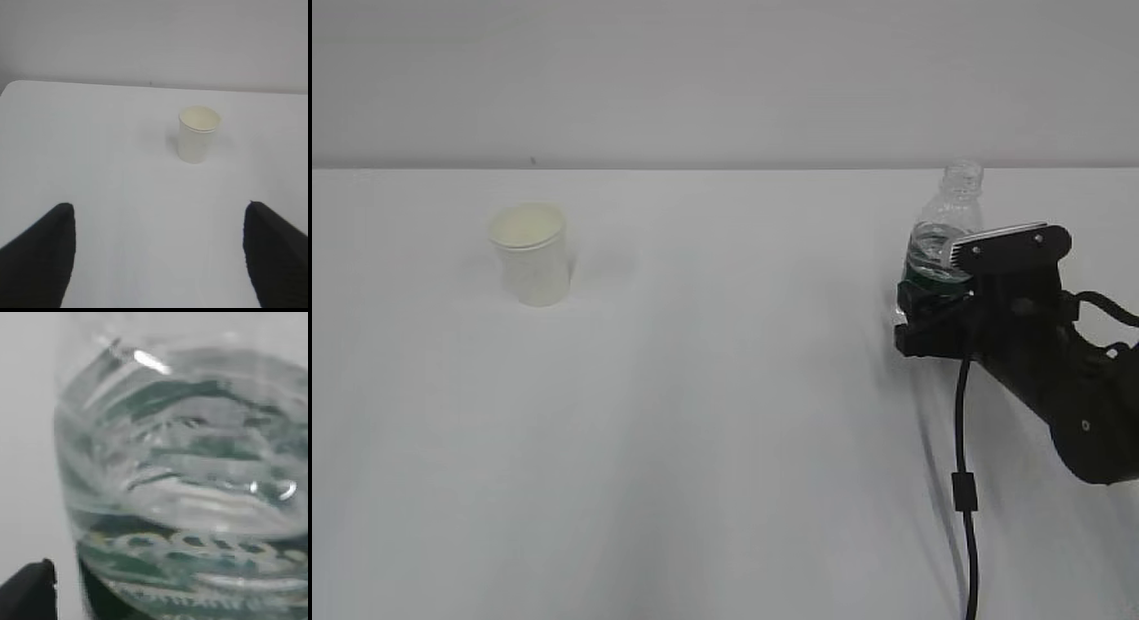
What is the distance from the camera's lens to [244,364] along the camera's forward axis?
0.310 metres

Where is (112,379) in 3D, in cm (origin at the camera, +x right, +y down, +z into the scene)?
(-2.2, -4.6, 29.7)

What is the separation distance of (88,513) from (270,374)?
140 mm

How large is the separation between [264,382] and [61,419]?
110 mm

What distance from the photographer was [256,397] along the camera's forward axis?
28.5cm

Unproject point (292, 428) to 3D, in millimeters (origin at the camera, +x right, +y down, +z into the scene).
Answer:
(68, -18, 265)

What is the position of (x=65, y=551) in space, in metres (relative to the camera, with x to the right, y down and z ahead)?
(-0.032, 0.031, 0.205)

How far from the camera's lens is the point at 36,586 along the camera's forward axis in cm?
10.7

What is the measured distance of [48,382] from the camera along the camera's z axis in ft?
0.949

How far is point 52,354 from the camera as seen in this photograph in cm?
31.1

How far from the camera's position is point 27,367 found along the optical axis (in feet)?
0.985

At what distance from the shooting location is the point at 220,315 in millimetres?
355

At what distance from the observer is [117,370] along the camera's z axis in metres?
0.303

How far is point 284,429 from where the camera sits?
265mm
